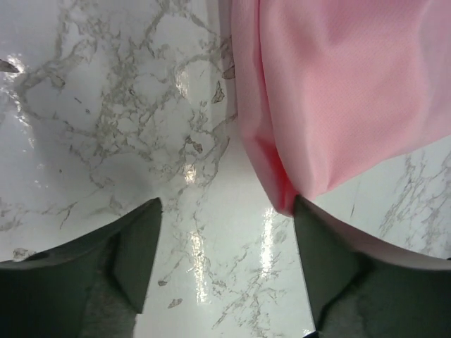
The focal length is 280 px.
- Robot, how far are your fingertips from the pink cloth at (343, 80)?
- Approx. 8.8 centimetres
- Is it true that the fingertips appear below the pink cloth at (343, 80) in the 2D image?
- Yes
